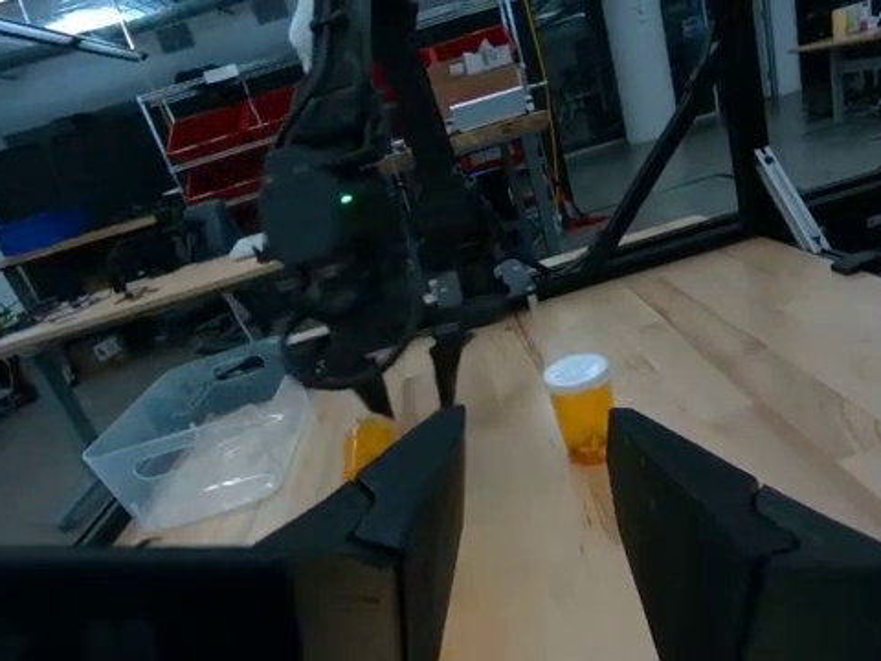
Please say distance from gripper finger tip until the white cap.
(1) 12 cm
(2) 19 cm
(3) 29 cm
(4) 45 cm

(3) 29 cm

